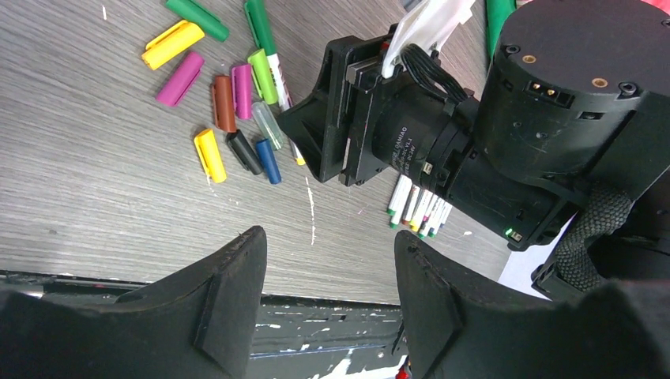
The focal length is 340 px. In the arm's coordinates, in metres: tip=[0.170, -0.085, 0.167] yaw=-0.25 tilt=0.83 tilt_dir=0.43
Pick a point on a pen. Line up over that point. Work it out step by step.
Pen: at (261, 21)
Spot straight below the gripper: (199, 157)
Offset right in the picture ≈ 0.057 m
Offset up in the picture ≈ 0.094 m
Picture right, in the arm's axes = (cos(yaw), sin(yaw)) = (cos(-0.25), sin(-0.25)) = (0.969, -0.247)
Picture up, in the arm's axes = (-sin(yaw), cos(yaw)) = (0.247, 0.969)
Move = offset right × picture right + offset up × picture up = 0.057 × (0.969, -0.247) + 0.094 × (0.247, 0.969) = (0.078, 0.077) m
Goal = tip + move = (0.170, -0.085) + (0.078, 0.077) = (0.248, -0.008) m
Length of the move = √(0.078² + 0.077²) = 0.110 m
Already lined up (within 0.02 m)? 0.110 ≥ 0.02, so no
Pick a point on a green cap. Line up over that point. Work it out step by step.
Green cap: at (205, 23)
Spot straight below the gripper: (199, 157)
Offset right in the picture ≈ 0.015 m
Offset up in the picture ≈ 0.092 m
Picture right, in the arm's axes = (cos(yaw), sin(yaw)) = (cos(-0.25), sin(-0.25)) = (0.969, -0.247)
Picture up, in the arm's axes = (-sin(yaw), cos(yaw)) = (0.247, 0.969)
Move = offset right × picture right + offset up × picture up = 0.015 × (0.969, -0.247) + 0.092 × (0.247, 0.969) = (0.037, 0.085) m
Goal = tip + move = (0.170, -0.085) + (0.037, 0.085) = (0.207, 0.000) m
Length of the move = √(0.037² + 0.085²) = 0.093 m
Already lined up (within 0.02 m)? 0.093 ≥ 0.02, so no
